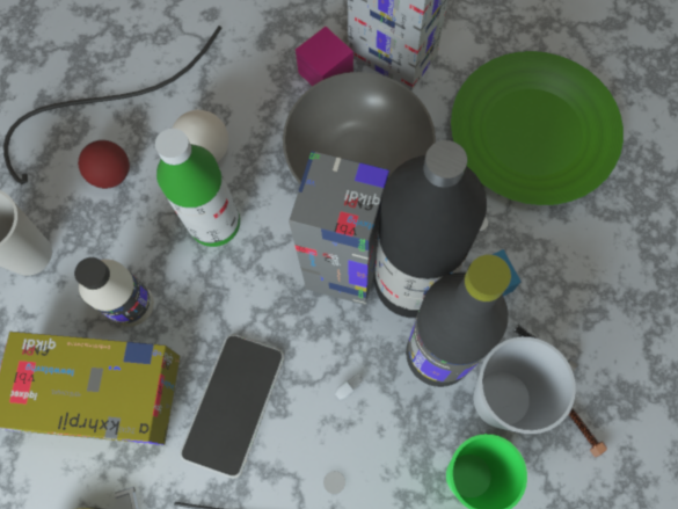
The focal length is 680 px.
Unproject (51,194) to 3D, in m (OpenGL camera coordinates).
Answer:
(-0.344, 0.072, -0.834)

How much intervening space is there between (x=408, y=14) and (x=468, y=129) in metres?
0.16

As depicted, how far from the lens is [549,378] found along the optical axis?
67.9 cm

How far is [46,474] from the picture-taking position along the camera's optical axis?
28.68 inches

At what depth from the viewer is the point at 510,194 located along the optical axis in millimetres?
801

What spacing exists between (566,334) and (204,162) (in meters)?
0.44

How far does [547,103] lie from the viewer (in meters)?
0.85

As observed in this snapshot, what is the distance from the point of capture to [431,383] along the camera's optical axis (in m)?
0.73

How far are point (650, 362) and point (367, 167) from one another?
0.41m

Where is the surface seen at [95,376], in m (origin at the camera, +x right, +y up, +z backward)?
(-0.247, -0.124, -0.699)

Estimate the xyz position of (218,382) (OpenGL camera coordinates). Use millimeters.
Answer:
(-132, -140, -747)

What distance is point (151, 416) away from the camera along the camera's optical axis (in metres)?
0.68

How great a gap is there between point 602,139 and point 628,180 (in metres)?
0.06

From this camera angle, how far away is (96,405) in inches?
27.15

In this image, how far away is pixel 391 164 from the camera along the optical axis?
83.1 centimetres

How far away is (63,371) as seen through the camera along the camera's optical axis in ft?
2.30
